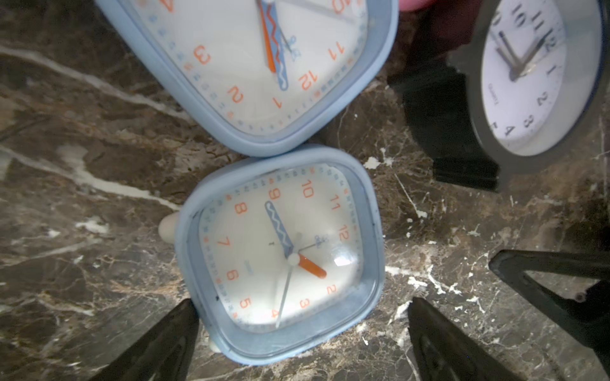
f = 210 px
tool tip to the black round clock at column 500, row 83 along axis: 69 millimeters
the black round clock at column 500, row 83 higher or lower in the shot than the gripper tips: higher
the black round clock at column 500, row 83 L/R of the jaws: right
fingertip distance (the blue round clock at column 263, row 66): 97 millimeters
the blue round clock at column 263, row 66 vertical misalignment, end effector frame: 91 millimeters up
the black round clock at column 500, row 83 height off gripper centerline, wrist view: 84 millimeters up
